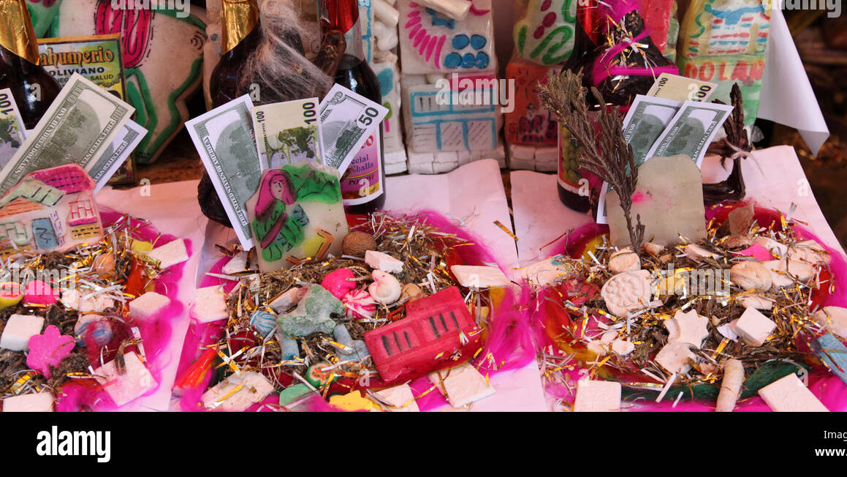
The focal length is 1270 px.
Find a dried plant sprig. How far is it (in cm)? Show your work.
Location: (594, 145)
Edge pixels: (557, 72), (642, 242)
Apparent size = √((642 - 557)² + (242 - 72)²) = 190 px
Actual size ≈ 19.2 cm
Distance = focal length · actual size / apparent size = 1270 · 19.2 / 190 = 128.3 cm
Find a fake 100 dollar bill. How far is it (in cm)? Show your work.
Location: (230, 159)
Edge pixels: (221, 106), (245, 249)
Apparent size = √((245 - 221)² + (249 - 106)²) = 145 px
Actual size ≈ 14.7 cm
Distance = focal length · actual size / apparent size = 1270 · 14.7 / 145 = 128.8 cm
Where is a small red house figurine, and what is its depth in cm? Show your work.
Location: (424, 337)
Edge pixels: (373, 362), (471, 316)
Apparent size = √((471 - 373)² + (362 - 316)²) = 108 px
Actual size ≈ 10.4 cm
Distance = focal length · actual size / apparent size = 1270 · 10.4 / 108 = 122.3 cm
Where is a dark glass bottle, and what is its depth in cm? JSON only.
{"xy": [356, 80], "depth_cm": 135.8}
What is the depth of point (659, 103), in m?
1.317
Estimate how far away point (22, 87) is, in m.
1.330
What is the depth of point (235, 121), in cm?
128.8
